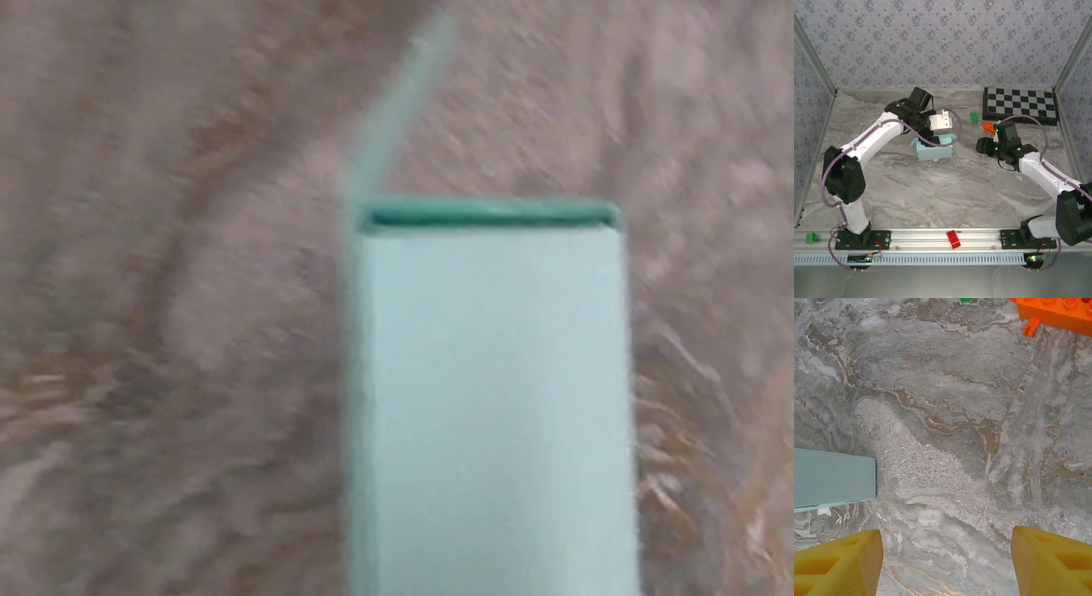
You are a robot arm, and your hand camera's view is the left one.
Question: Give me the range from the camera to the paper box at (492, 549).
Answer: Depth: 15.0 cm.

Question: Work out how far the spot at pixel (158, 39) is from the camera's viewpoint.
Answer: Maybe 28.0 cm.

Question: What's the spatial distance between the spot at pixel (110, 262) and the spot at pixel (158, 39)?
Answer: I'd say 6.5 cm.

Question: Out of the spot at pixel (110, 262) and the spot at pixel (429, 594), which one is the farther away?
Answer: The spot at pixel (110, 262) is deeper.

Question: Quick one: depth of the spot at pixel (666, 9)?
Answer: About 25.7 cm from the camera.

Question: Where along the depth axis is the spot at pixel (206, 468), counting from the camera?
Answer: Depth: 26.6 cm.

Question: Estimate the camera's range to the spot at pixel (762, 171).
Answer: Roughly 25.0 cm from the viewpoint.

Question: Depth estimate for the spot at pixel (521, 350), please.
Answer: Somewhere near 15.2 cm.

